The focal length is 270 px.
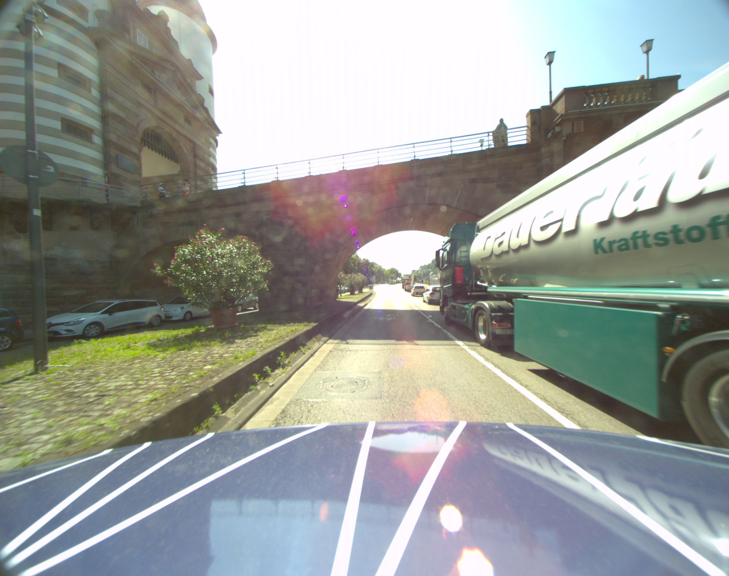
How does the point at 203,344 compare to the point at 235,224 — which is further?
the point at 235,224

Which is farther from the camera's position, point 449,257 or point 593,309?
point 449,257

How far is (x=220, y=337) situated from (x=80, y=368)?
2.73 m

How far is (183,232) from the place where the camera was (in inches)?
583

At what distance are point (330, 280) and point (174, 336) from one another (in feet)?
37.6

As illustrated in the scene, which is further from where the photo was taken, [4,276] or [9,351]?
[4,276]

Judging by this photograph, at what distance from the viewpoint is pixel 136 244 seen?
15.1m

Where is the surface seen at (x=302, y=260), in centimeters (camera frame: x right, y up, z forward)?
(-317, 142, 1393)

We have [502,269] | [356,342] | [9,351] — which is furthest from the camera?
[9,351]

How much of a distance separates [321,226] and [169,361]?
1008cm

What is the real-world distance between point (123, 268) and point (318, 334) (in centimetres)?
1406

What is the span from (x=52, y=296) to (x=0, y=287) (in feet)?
4.98

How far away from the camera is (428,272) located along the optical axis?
137 feet

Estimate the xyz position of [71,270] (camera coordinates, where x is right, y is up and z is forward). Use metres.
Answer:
(-13.96, 0.84, 13.25)

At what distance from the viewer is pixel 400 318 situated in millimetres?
13361

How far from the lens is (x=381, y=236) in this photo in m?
19.9

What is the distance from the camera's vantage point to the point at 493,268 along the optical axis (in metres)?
6.21

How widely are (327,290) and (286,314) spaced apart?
5.74m

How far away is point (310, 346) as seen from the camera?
702 centimetres

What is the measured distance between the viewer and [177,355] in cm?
542

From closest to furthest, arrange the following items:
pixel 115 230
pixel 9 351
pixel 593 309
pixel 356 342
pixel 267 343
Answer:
pixel 593 309 → pixel 267 343 → pixel 356 342 → pixel 9 351 → pixel 115 230

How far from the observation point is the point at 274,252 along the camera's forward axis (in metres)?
12.9

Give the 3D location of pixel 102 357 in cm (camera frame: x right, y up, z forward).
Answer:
(-540, -144, 571)
